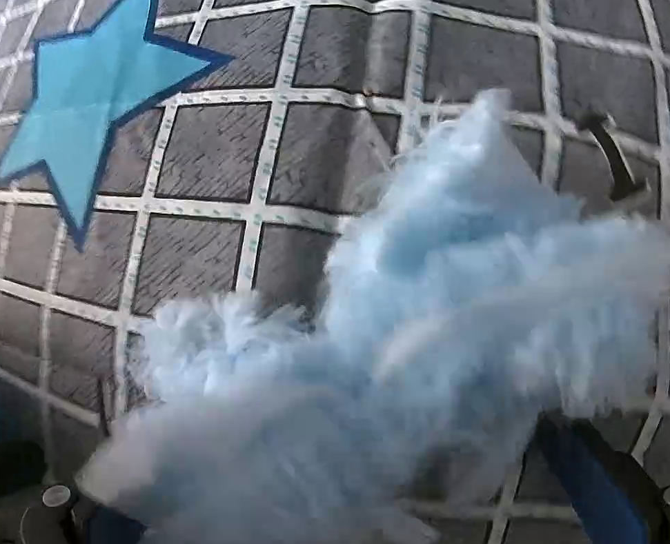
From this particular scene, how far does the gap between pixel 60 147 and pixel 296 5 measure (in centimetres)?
13.4

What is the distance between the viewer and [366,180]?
145mm

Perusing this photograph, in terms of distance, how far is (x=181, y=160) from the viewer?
0.523 ft

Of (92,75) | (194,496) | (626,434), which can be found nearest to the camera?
(194,496)

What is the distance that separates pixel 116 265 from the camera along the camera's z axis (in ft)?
0.530

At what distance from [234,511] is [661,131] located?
193 mm

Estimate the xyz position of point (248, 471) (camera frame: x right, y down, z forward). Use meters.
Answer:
(-0.021, 0.047, 0.092)

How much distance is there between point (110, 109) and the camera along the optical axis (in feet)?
0.564

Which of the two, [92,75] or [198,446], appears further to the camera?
[92,75]

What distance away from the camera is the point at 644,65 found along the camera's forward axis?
126mm

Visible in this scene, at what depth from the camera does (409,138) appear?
0.143 meters

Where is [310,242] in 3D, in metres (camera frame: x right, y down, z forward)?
(-0.008, -0.010, 0.146)

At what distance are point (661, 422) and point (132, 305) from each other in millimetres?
210

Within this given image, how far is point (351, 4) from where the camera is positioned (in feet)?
0.499

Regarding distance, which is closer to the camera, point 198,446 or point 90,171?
point 198,446

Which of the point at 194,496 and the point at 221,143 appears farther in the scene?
the point at 221,143

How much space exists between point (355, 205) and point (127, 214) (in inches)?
3.78

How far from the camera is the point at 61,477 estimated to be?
0.526 ft

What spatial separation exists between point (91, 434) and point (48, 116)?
164 mm

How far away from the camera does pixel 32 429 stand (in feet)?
0.544

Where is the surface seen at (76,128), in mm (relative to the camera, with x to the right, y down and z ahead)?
(-130, -72, 176)

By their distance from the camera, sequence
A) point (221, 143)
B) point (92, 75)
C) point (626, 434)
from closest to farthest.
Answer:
point (626, 434)
point (221, 143)
point (92, 75)

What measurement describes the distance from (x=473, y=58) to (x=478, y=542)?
18.2 centimetres
